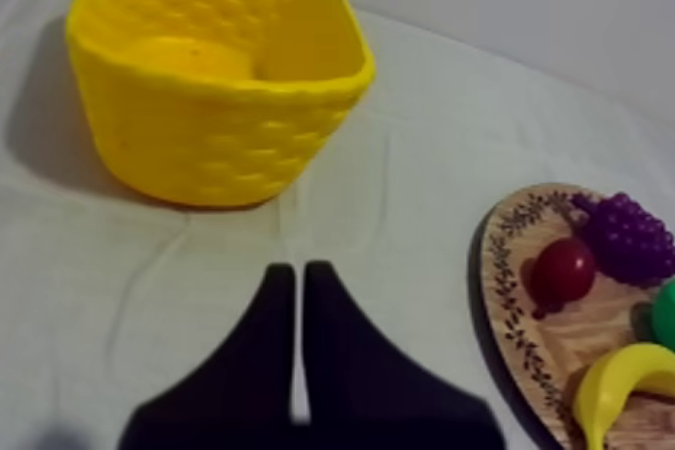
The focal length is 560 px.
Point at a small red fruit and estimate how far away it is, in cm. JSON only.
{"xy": [563, 270], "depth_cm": 38.0}
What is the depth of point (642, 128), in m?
0.737
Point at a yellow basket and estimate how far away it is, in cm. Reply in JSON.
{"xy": [222, 58], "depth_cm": 52.0}
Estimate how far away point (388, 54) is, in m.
0.651
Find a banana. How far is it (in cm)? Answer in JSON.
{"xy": [642, 367], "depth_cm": 32.8}
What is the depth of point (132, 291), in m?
0.326
